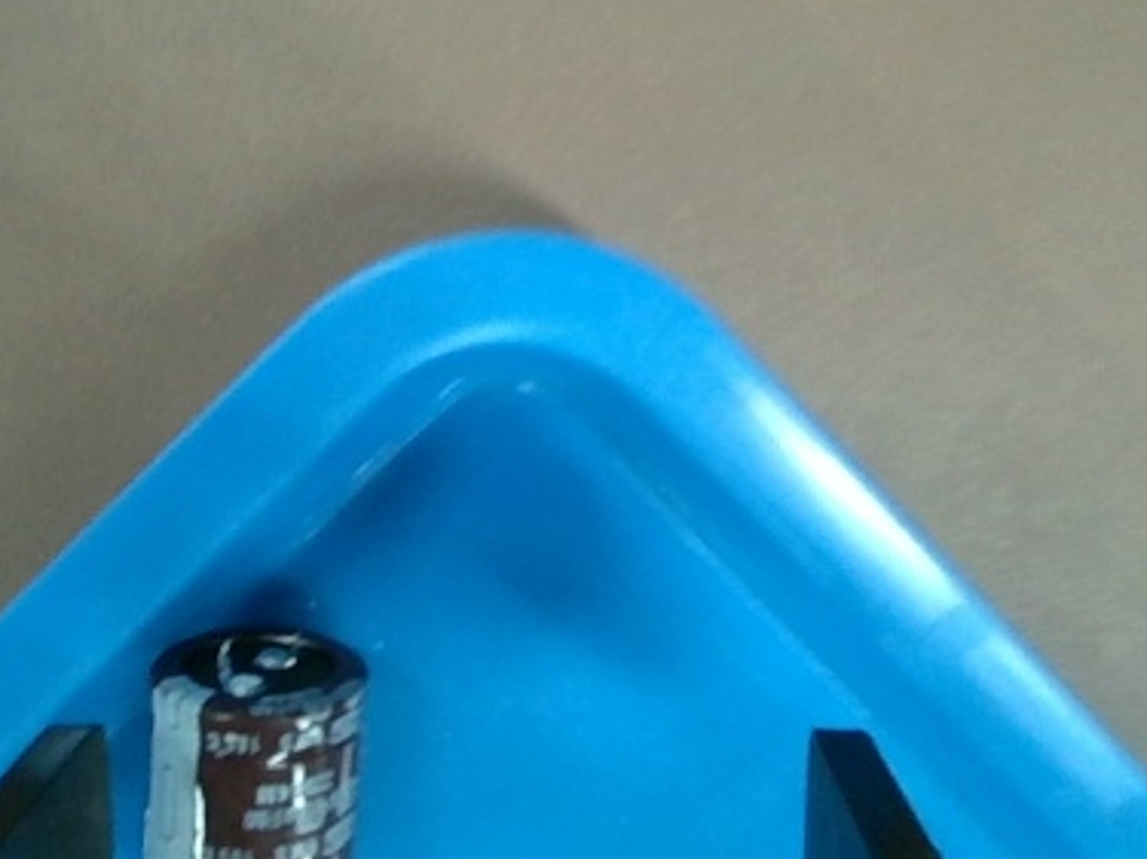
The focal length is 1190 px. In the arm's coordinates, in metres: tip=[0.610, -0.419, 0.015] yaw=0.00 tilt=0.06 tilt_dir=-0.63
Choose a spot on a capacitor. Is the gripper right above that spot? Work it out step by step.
Capacitor: pixel (255, 744)
Where the gripper would land: (459, 736)
Gap right in the picture: about -0.025 m
Gap up in the picture: about 0.015 m
Picture right, in the arm's axes = (cos(yaw), sin(yaw)) = (cos(0.00), sin(0.00)) = (1.000, 0.000)
Picture up, in the arm's axes = (-sin(yaw), cos(yaw)) = (0.000, 1.000)
Move = gap right * picture right + gap up * picture up = -0.025 * (1.000, 0.000) + 0.015 * (0.000, 1.000) = (-0.025, 0.015) m
New position = tip + move = (0.610, -0.419) + (-0.025, 0.015) = (0.585, -0.404) m
Length of the move = sqrt((-0.025)^2 + 0.015^2) = 0.029 m
Lined up (within 0.02 m)? 0.029 >= 0.02, so no
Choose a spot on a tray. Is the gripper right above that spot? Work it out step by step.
Tray: pixel (506, 469)
Where the gripper would land: (459, 736)
Gap right in the picture: about 0.008 m
Gap up in the picture: about 0.042 m
Picture right, in the arm's axes = (cos(yaw), sin(yaw)) = (cos(0.00), sin(0.00)) = (1.000, 0.000)
Picture up, in the arm's axes = (-sin(yaw), cos(yaw)) = (0.000, 1.000)
Move = gap right * picture right + gap up * picture up = 0.008 * (1.000, 0.000) + 0.042 * (0.000, 1.000) = (0.008, 0.042) m
New position = tip + move = (0.610, -0.419) + (0.008, 0.042) = (0.618, -0.377) m
Length of the move = sqrt(0.008^2 + 0.042^2) = 0.043 m
Lined up (within 0.02 m)? 0.043 >= 0.02, so no
